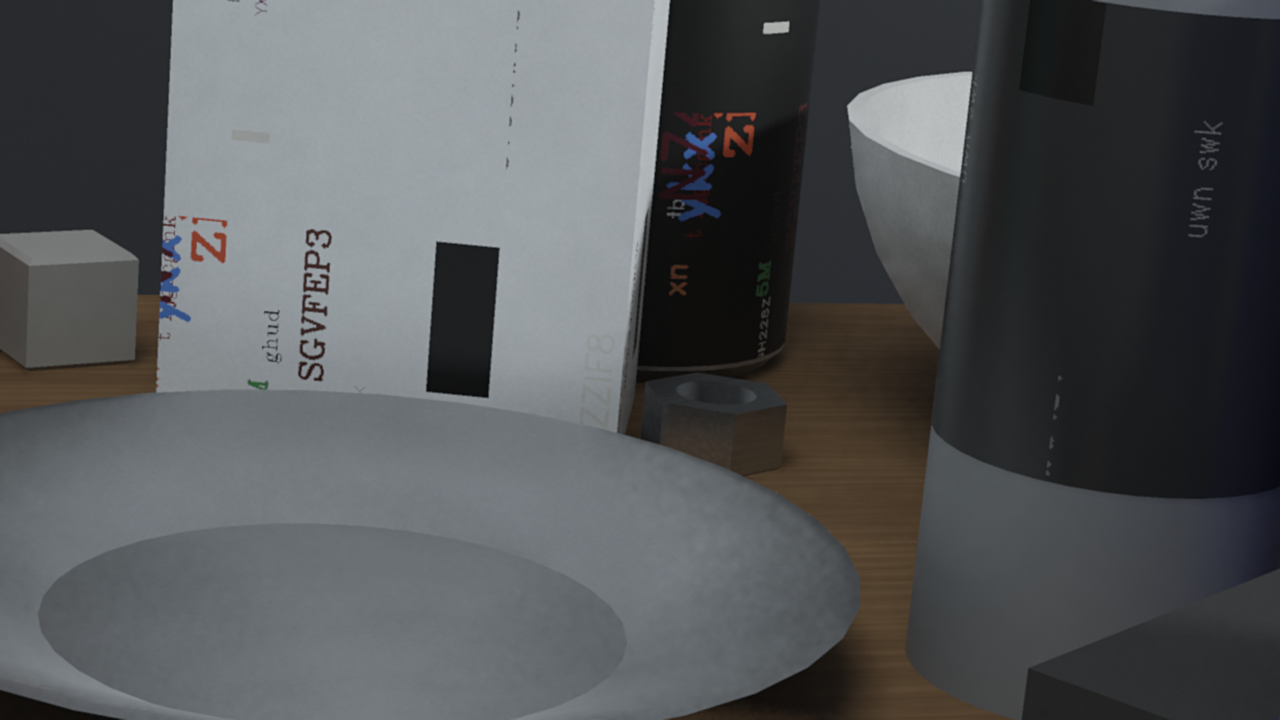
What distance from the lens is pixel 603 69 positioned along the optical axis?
0.54m

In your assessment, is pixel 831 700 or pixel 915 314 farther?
pixel 915 314

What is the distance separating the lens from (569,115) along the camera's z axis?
538 millimetres

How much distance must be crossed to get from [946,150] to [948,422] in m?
0.20

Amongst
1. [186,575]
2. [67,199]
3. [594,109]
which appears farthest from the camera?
[67,199]

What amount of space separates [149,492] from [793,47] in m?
0.19

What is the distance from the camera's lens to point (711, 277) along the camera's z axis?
624mm

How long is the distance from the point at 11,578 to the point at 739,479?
0.13 metres

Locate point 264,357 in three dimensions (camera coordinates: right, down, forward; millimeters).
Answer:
(-73, 0, 554)

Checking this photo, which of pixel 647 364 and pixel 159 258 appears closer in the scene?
pixel 647 364

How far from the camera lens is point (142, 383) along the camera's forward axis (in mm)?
597

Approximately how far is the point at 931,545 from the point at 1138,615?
0.04 metres

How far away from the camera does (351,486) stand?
1.692ft

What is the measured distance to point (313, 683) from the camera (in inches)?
17.14

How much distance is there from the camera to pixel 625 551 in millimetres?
494

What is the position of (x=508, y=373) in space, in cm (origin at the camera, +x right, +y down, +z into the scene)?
(-2.5, 0.3, 55.1)

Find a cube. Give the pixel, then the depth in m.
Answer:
(67, 300), 0.597 m

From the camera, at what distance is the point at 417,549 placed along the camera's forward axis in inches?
19.64
